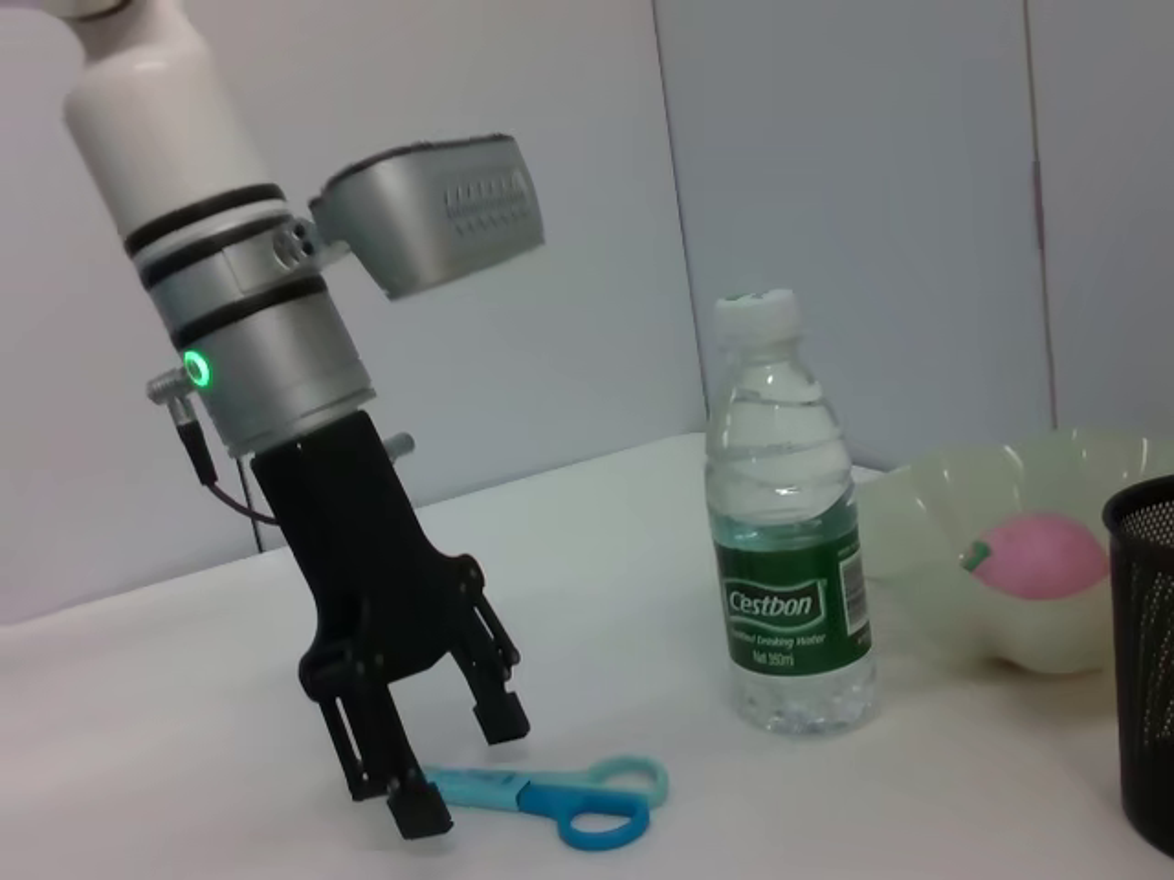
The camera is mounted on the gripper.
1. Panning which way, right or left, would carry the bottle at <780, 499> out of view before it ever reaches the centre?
left
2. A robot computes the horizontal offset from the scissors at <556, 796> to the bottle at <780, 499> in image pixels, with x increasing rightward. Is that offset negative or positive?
positive
